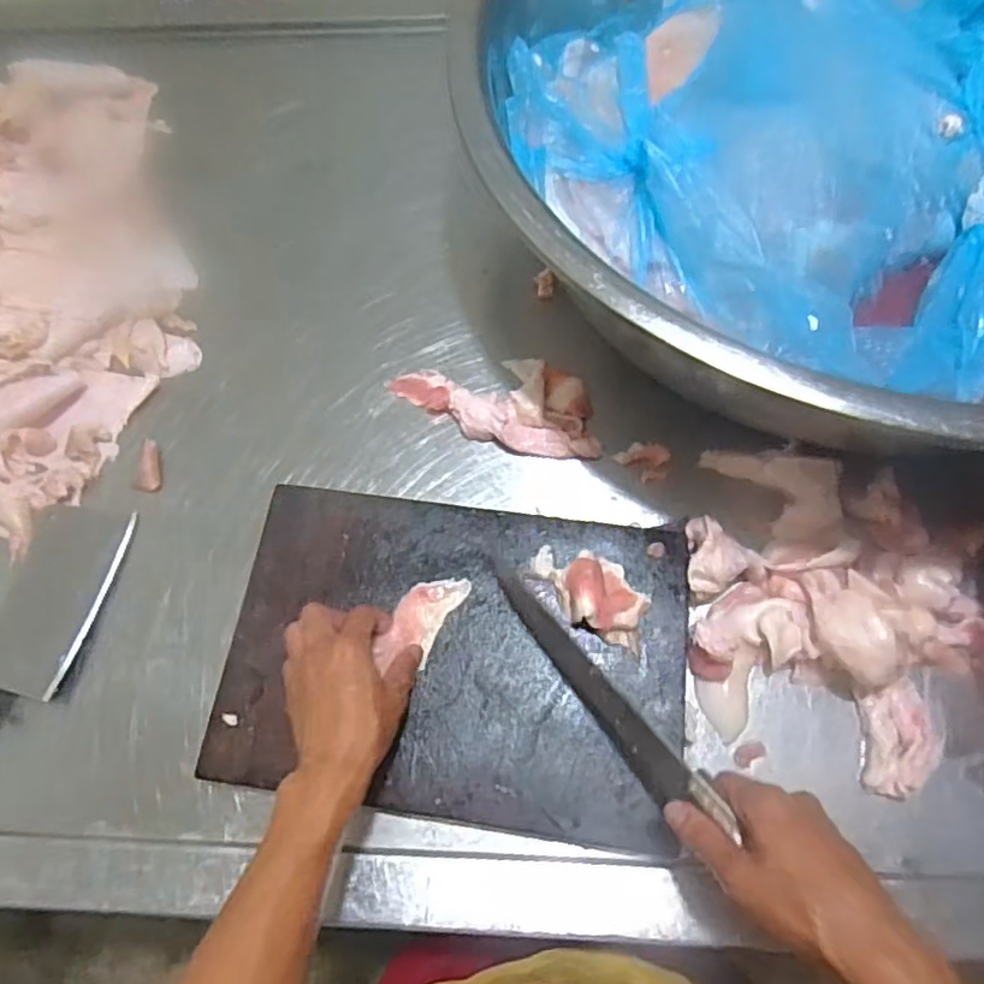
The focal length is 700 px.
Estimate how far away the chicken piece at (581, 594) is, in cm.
57.3
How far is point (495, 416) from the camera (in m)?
0.668
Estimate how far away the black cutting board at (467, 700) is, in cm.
57.7
